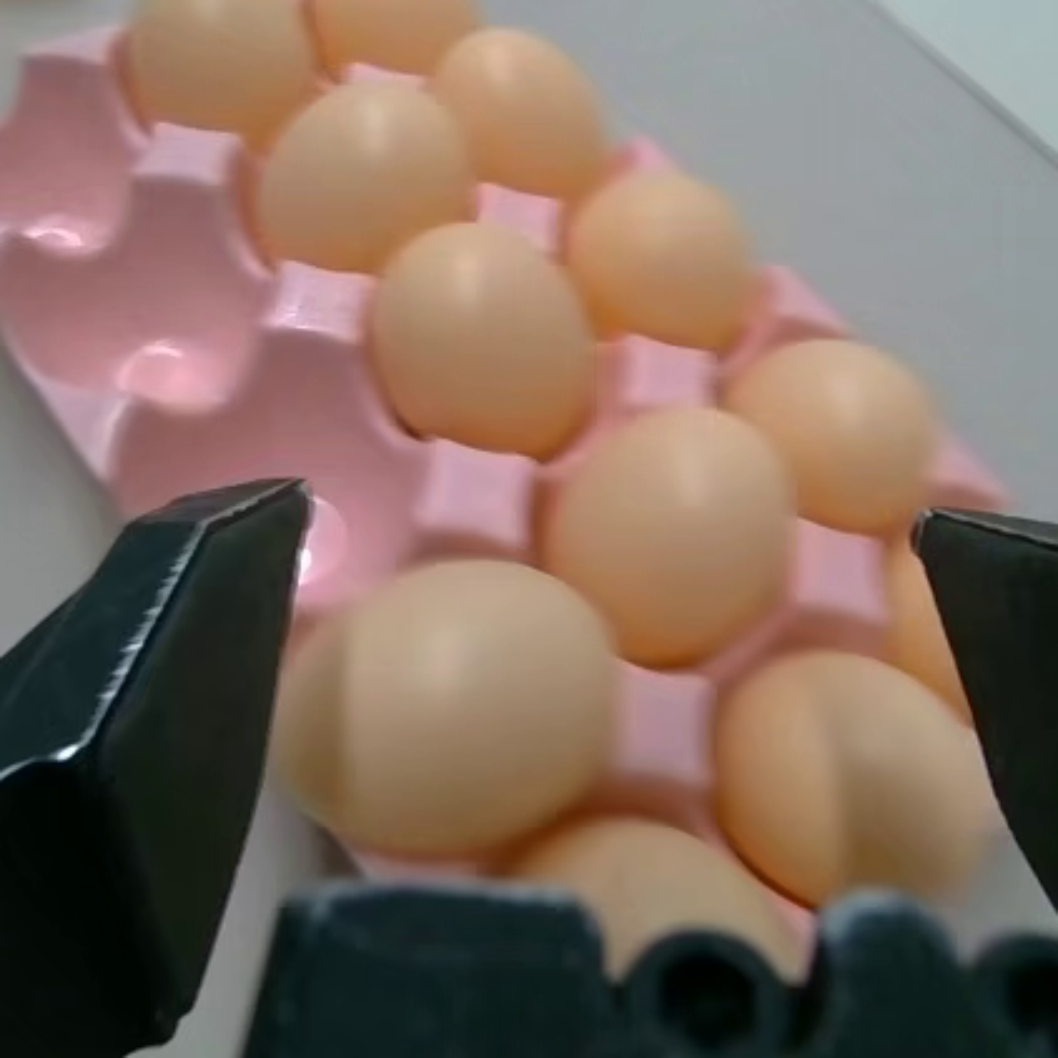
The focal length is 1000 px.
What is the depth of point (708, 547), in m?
0.15
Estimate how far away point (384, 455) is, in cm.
17.0
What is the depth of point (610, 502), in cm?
15.9
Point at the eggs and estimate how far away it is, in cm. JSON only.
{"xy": [485, 337], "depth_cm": 16.5}
